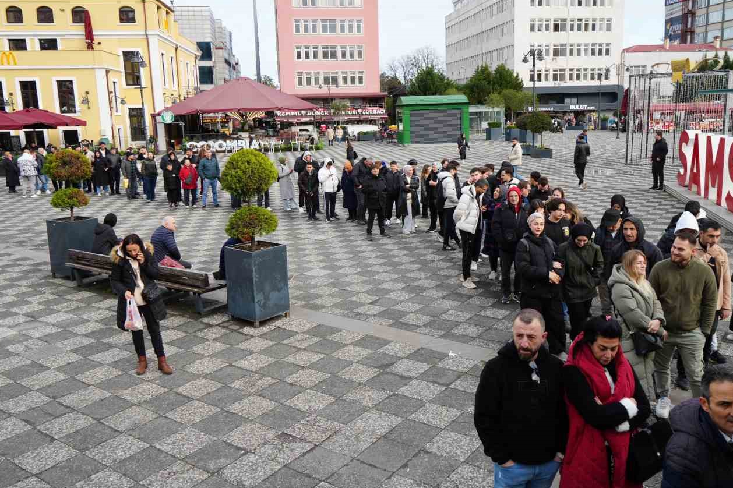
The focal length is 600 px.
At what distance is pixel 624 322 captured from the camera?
196 inches

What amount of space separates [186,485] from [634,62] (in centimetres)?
7819

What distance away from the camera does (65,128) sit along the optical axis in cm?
4039

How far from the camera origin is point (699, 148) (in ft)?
53.1

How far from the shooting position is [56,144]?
39.5 meters

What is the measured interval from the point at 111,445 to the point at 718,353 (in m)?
6.11

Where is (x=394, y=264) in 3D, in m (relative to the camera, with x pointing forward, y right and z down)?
(11.33, 0.53, 0.37)

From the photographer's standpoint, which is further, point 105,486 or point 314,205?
point 314,205

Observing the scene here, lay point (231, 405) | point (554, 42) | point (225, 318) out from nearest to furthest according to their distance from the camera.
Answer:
point (231, 405) < point (225, 318) < point (554, 42)

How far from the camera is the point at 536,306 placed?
652cm

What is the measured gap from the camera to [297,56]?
63.8 meters

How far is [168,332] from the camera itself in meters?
8.09

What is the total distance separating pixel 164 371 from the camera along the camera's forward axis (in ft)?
22.1

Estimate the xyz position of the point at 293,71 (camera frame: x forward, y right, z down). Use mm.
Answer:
(63930, -7703, -18360)

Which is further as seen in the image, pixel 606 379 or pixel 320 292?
pixel 320 292

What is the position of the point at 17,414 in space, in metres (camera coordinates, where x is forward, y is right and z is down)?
(6.00, -3.35, 1.64)

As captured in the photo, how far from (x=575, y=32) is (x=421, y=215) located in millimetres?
65918

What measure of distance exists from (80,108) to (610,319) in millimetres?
43554

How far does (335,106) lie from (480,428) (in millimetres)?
55402

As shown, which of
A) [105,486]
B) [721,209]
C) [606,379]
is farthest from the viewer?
[721,209]

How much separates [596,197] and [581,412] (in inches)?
626

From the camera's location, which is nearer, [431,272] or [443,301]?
[443,301]

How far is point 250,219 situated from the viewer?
8002mm
